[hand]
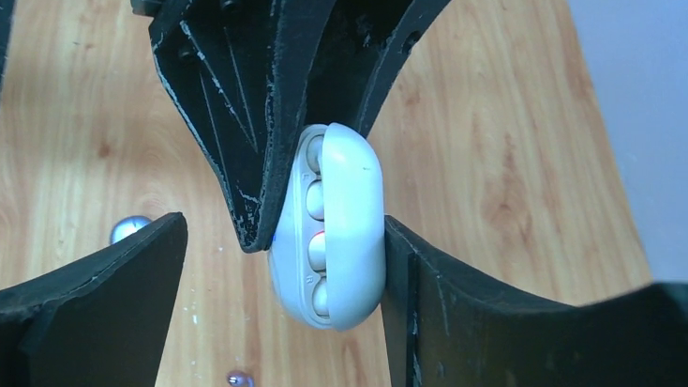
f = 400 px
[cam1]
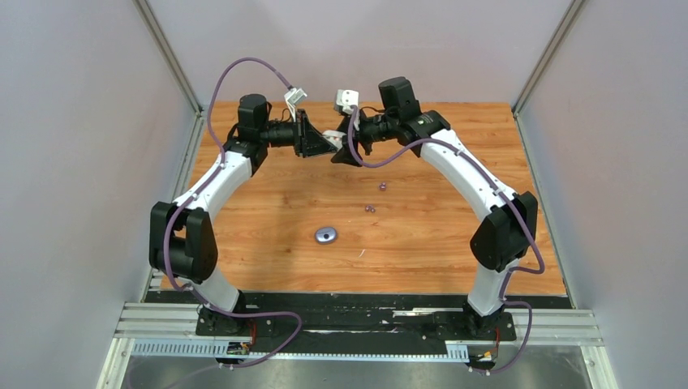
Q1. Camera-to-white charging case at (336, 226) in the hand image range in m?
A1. Depth: 0.121 m.

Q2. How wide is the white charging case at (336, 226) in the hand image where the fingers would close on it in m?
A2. It measures about 0.034 m.

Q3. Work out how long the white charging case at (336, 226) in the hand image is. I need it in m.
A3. It measures roughly 0.063 m.

